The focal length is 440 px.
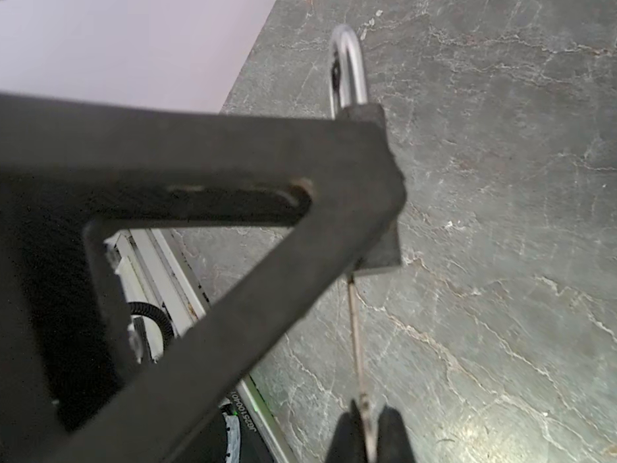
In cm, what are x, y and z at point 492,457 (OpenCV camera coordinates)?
(10.1, 11.4, 24.2)

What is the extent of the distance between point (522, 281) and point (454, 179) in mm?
76

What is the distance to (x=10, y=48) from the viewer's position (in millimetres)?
446

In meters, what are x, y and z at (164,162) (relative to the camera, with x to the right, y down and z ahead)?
(-0.021, -0.010, 0.068)

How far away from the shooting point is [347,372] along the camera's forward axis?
32.2 centimetres

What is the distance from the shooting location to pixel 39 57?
0.461 metres

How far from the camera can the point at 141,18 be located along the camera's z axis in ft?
1.575

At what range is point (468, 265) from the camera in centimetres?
26.7

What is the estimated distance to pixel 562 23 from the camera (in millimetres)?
246

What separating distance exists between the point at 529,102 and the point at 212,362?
25.8 cm

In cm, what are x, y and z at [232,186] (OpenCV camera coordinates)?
(-1.2, -0.7, 7.2)

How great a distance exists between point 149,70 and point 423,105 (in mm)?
337

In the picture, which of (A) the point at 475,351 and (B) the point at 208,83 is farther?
(B) the point at 208,83

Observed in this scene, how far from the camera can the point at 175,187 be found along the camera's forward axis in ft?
0.236

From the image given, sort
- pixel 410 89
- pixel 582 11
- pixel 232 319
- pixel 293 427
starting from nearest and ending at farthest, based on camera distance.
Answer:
1. pixel 232 319
2. pixel 582 11
3. pixel 410 89
4. pixel 293 427

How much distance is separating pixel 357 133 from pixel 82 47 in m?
0.491

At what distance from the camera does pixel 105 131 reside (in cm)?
6.6

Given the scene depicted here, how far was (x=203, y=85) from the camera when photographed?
1.776 ft

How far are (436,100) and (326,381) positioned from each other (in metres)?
0.206

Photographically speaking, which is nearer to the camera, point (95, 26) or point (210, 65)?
point (95, 26)

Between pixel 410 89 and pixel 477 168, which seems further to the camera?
pixel 410 89

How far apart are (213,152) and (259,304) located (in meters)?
0.023

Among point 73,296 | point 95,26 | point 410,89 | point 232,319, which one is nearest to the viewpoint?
point 232,319
